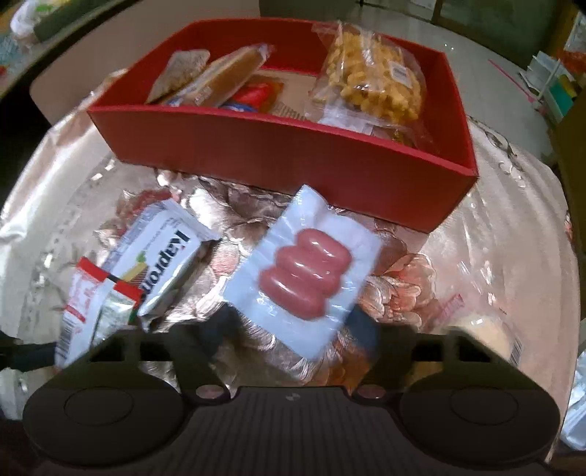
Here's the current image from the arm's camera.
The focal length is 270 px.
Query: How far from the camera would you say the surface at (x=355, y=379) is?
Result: ~14.4cm
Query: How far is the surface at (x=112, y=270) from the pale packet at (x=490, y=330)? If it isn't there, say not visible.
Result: ~23.1cm
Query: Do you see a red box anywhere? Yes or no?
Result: yes
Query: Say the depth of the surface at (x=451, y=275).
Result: ~16.7cm
